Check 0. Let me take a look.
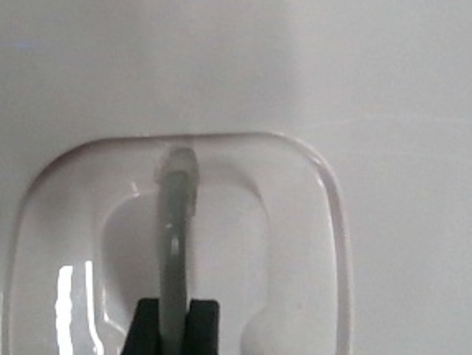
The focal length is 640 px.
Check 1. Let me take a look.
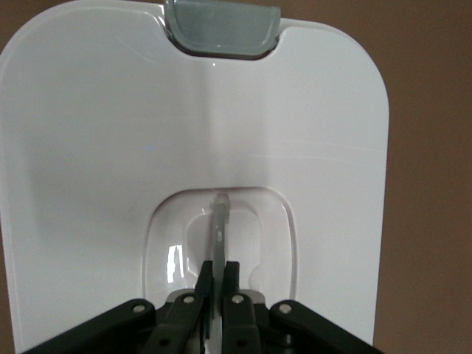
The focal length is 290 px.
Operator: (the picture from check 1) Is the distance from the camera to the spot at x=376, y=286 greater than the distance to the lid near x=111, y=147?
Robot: Yes
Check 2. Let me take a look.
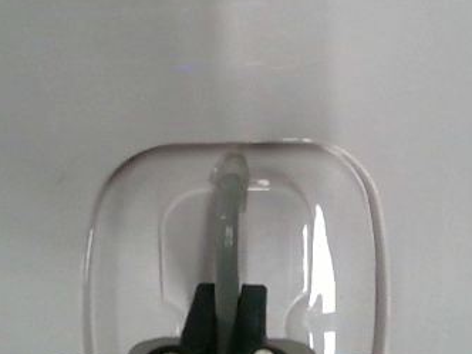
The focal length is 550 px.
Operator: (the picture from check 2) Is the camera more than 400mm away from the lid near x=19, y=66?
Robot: No
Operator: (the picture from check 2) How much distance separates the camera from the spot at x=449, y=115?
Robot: 172mm, roughly.
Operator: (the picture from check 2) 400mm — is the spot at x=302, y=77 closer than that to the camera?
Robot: Yes
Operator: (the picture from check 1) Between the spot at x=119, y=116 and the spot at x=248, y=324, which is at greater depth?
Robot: That's the spot at x=119, y=116.
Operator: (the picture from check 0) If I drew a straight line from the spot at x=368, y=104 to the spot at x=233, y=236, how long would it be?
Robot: I'd say 50mm.
